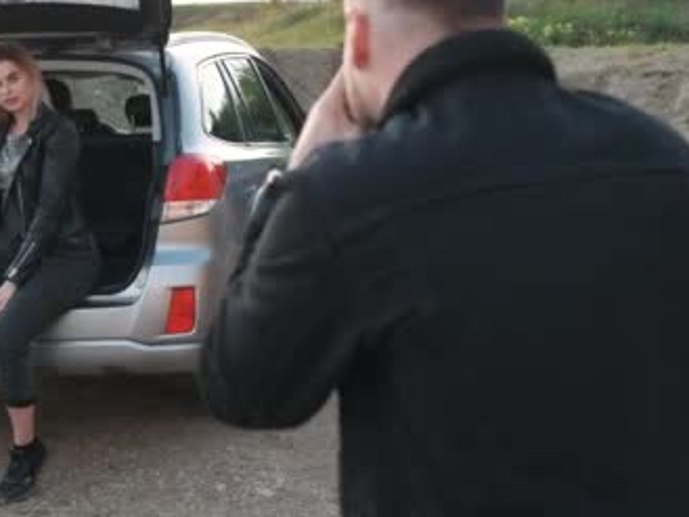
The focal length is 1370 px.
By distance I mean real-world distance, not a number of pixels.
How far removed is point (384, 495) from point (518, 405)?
0.22m

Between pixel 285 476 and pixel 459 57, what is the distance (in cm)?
369

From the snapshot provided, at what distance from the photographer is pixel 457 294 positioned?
1.50m

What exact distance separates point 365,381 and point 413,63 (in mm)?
380

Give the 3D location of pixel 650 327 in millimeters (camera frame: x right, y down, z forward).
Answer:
(339, 77, 1544)

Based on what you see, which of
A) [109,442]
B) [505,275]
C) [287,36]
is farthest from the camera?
[287,36]

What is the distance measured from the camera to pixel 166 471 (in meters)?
5.17

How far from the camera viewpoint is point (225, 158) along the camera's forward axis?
207 inches

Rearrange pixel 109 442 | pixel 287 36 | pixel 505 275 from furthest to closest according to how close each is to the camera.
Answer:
pixel 287 36
pixel 109 442
pixel 505 275

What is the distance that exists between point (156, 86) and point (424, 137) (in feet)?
12.8

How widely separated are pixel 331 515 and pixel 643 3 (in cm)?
2977

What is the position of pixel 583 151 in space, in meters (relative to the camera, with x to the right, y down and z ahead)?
(0.26, -0.12, 1.53)

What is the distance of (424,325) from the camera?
1523mm

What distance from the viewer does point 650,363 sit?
1.55 meters

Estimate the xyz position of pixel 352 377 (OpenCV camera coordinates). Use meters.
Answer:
(0.01, 0.14, 1.64)

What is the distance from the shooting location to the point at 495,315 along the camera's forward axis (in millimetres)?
1500

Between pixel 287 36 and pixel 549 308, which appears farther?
pixel 287 36

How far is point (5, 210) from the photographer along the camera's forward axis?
522 centimetres

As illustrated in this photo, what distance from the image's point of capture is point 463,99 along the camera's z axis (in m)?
1.55

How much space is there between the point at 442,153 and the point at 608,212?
0.64 ft

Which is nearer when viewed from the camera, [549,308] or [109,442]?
[549,308]

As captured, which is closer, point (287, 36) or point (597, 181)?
point (597, 181)

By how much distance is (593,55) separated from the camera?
77.6ft
